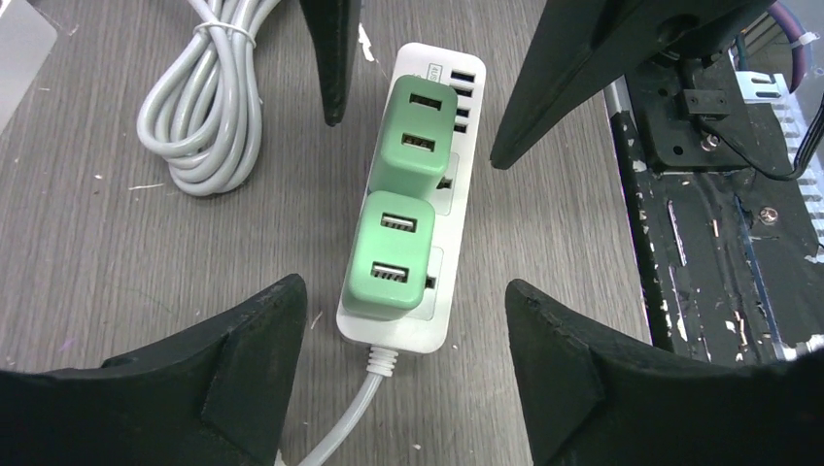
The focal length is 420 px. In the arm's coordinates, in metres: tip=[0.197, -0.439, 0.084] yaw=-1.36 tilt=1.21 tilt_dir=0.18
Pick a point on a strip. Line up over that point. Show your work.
Strip: pixel (408, 329)
Where the gripper would land: (404, 286)
Offset right in the picture ≈ 0.004 m
Offset up in the picture ≈ -0.011 m
Picture right, in the arm's axes = (cos(yaw), sin(yaw)) = (cos(-1.36), sin(-1.36)) = (0.209, -0.978)
Picture up, in the arm's axes = (-sin(yaw), cos(yaw)) = (0.978, 0.209)
Move = offset right * picture right + offset up * picture up = 0.004 * (0.209, -0.978) + (-0.011) * (0.978, 0.209) = (-0.010, -0.006) m
Target = tip + move = (0.197, -0.439) + (-0.010, -0.006) = (0.187, -0.445) m
Distance to move = sqrt((-0.010)^2 + (-0.006)^2) = 0.012 m
Lined up to begin with (within 0.02 m)? 0.012 < 0.02, so yes
